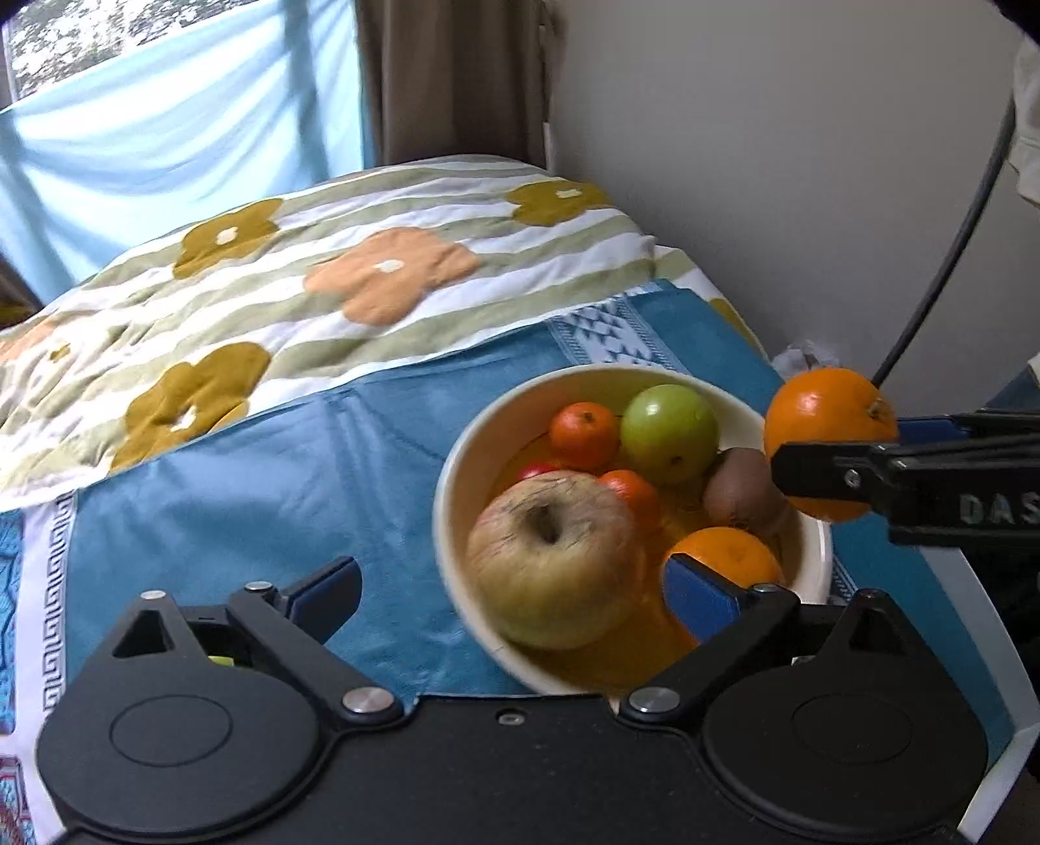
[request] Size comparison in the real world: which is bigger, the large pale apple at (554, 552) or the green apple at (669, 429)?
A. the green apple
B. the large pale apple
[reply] B. the large pale apple
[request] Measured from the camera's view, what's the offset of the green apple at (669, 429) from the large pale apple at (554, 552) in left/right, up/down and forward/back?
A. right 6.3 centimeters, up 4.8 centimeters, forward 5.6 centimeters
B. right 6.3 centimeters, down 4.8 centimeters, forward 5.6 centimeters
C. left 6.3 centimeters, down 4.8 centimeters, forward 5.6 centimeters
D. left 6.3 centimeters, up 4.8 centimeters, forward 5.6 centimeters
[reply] A. right 6.3 centimeters, up 4.8 centimeters, forward 5.6 centimeters
